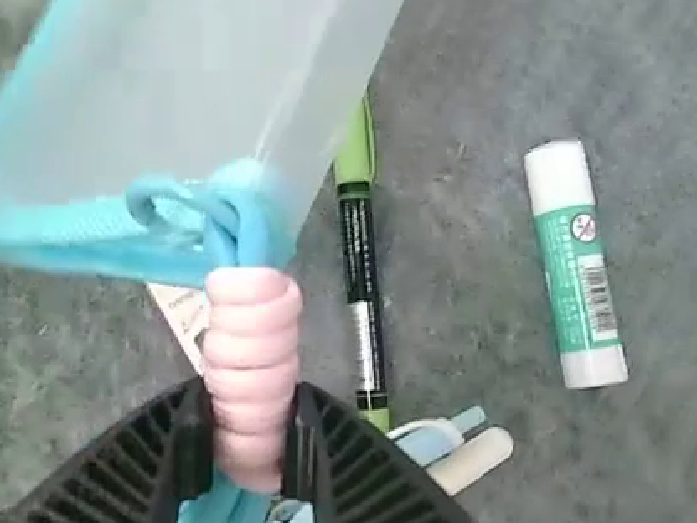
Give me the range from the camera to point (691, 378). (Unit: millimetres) Point (691, 378) sits about 276 mm away.
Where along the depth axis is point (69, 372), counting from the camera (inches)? Looks like 9.3 in.
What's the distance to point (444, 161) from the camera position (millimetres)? About 277 mm from the camera.
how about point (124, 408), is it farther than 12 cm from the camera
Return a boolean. True
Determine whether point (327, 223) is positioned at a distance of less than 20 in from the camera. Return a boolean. True
